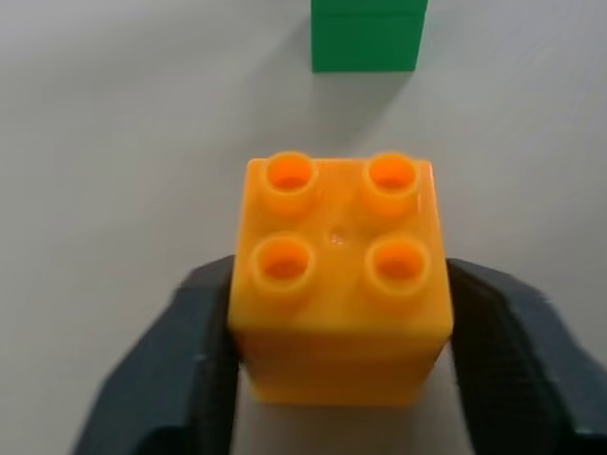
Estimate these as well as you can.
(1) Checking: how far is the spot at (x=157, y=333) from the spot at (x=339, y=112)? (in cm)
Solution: The distance is about 9.3 centimeters.
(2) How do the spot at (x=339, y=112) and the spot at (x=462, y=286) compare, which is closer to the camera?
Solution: It looks like the spot at (x=462, y=286) is nearer.
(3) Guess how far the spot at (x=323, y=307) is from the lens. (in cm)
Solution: It's roughly 7.6 centimeters from the lens.
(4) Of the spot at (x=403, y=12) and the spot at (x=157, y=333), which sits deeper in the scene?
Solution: The farther one is the spot at (x=403, y=12).
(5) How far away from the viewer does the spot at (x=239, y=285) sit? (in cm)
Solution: Its depth is about 7.8 centimeters.
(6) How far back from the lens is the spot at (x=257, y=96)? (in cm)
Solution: 15.2 centimeters or so.
